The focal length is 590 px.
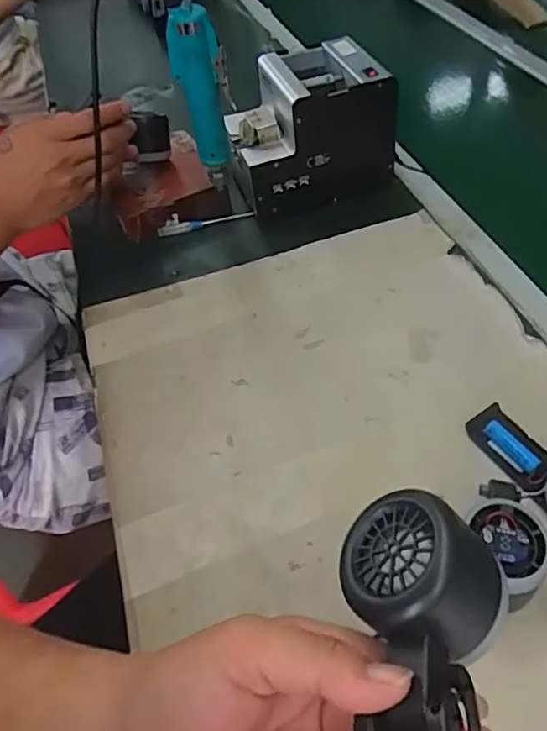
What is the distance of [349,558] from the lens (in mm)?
265

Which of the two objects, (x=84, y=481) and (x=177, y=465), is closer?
(x=177, y=465)

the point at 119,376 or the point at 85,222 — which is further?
the point at 85,222

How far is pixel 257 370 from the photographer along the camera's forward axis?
1.822ft

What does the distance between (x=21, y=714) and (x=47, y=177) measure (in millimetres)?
457

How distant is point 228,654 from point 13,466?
56.5 centimetres

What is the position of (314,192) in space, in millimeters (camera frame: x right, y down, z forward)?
(50, -210, 692)

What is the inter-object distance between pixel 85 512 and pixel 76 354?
0.20 m

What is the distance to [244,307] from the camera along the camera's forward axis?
1.994 ft

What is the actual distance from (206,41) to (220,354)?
0.29 meters

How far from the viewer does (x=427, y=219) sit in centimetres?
66.3

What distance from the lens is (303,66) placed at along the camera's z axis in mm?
680

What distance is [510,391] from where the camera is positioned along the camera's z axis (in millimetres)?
499

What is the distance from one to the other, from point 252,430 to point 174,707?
29.0cm

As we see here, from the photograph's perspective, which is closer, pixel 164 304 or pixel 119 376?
pixel 119 376

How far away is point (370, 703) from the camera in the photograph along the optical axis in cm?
22.6

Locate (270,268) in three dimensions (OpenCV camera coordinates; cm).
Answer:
(-0.3, -10.8, 64.0)

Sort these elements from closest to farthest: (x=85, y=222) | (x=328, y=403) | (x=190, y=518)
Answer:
(x=190, y=518)
(x=328, y=403)
(x=85, y=222)

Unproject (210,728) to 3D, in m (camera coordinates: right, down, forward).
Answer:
(-0.022, 0.131, 0.237)

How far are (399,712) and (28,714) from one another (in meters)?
0.15

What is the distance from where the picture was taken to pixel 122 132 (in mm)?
607

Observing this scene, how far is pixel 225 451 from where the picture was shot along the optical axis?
50.6 cm

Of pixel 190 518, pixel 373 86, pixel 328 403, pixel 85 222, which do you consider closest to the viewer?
pixel 190 518
